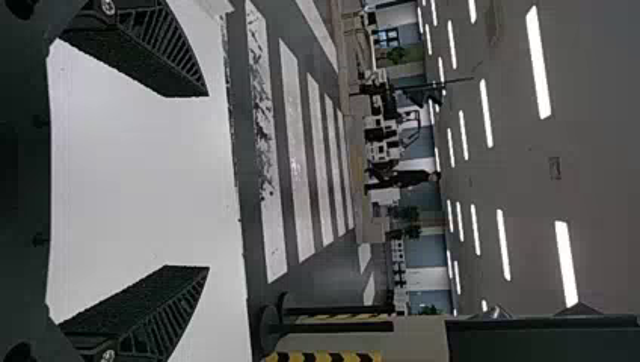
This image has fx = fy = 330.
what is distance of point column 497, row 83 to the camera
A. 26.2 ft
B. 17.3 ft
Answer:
B
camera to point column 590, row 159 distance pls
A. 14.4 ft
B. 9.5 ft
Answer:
B
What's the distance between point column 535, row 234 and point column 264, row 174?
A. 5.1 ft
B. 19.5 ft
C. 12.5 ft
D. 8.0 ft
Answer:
C
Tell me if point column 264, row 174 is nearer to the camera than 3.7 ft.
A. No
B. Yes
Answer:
A
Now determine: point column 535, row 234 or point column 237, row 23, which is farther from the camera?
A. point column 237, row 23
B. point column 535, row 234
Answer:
B
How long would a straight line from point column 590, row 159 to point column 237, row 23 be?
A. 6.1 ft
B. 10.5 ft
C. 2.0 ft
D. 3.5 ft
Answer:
B
